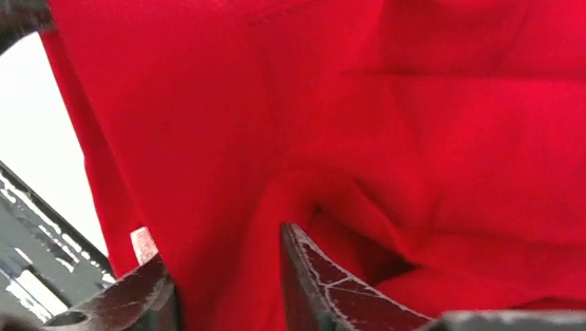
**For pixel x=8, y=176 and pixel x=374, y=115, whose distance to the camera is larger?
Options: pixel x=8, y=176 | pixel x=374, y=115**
pixel x=8, y=176

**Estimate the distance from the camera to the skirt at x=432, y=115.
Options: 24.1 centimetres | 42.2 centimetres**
24.1 centimetres

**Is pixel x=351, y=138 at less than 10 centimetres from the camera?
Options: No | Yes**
No

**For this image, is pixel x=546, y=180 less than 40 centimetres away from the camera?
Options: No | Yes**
Yes

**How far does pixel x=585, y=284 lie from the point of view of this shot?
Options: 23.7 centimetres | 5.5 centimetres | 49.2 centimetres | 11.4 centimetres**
23.7 centimetres

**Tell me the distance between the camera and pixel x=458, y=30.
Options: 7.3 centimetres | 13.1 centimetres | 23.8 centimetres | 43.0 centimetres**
23.8 centimetres

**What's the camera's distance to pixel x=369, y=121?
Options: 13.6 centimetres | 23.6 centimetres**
23.6 centimetres

